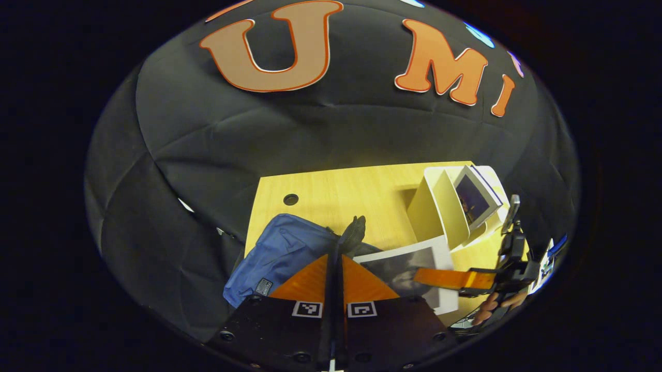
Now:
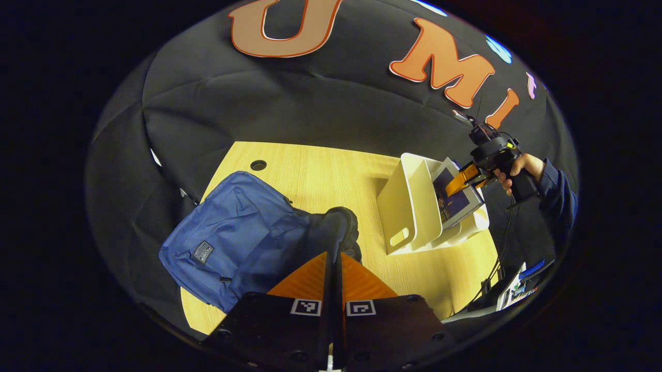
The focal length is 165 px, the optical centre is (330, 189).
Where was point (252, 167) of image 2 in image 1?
[285, 201]
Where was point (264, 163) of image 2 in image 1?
[295, 196]
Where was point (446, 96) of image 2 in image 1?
[451, 98]
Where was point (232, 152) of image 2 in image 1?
[262, 189]
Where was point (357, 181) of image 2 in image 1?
[386, 196]
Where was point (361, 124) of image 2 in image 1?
[379, 142]
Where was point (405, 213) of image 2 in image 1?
[434, 220]
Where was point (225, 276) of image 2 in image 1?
hidden
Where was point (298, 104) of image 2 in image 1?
[315, 135]
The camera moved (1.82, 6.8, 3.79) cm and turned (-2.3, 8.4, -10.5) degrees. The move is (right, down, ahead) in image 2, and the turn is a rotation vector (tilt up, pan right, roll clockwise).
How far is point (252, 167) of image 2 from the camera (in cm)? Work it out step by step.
Match in image 1: (285, 201)
Lens distortion: too large to triangulate
Estimated depth ~ 51.0 cm
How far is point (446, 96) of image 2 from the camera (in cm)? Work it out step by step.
Match in image 1: (451, 98)
Lens distortion: too large to triangulate
Estimated depth ~ 35.2 cm
